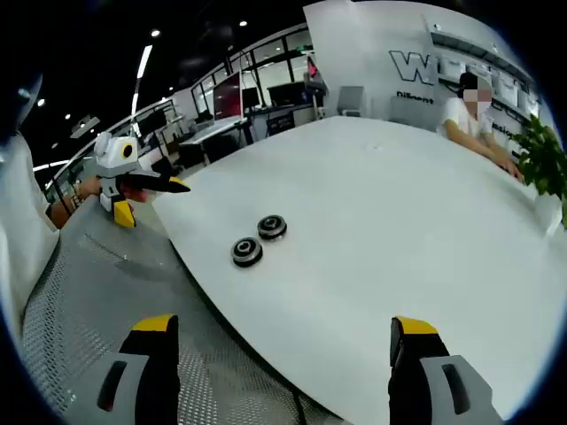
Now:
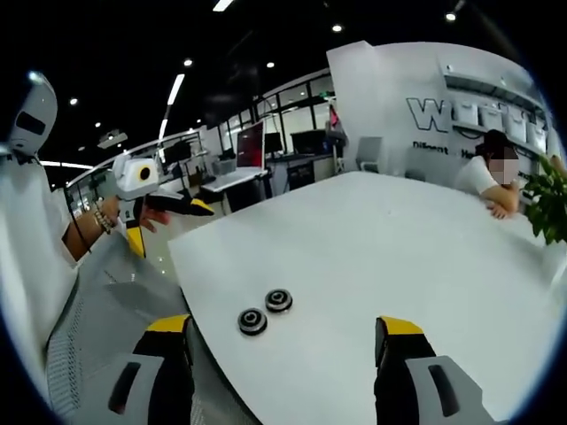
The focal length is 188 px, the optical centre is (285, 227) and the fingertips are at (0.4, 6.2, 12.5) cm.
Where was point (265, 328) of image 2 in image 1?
[260, 256]
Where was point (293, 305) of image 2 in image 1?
[287, 230]
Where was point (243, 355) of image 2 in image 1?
[239, 290]
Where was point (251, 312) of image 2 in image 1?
[244, 242]
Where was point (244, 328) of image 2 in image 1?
[237, 259]
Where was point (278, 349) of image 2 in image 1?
[276, 279]
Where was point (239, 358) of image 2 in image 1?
[235, 293]
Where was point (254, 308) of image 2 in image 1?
[247, 237]
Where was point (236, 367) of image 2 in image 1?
[233, 305]
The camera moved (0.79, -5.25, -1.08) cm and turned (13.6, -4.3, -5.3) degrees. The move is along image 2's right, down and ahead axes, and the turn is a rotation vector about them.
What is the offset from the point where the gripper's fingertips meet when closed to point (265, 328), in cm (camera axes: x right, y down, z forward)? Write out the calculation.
Same point in image 1: (260, 256)
Lens distortion: too large to triangulate
Estimated depth ≈ 24.2 cm
Right of the camera ≈ -2.9 cm
Down from the camera ≈ 14.5 cm
Offset = (right, down, depth) − fingertips = (-2.9, 14.5, 24.2) − (0.4, 6.2, 12.5) = (-3.3, 8.3, 11.7) cm
Between the fingers? no
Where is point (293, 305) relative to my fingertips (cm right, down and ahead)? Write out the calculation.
Same point in image 1: (287, 230)
Lens distortion: too large to triangulate
Estimated depth ≈ 28.1 cm
Right of the camera ≈ 1.3 cm
Down from the camera ≈ 12.4 cm
Offset = (right, down, depth) − fingertips = (1.3, 12.4, 28.1) − (0.4, 6.2, 12.5) = (0.9, 6.2, 15.6) cm
Between the fingers? no
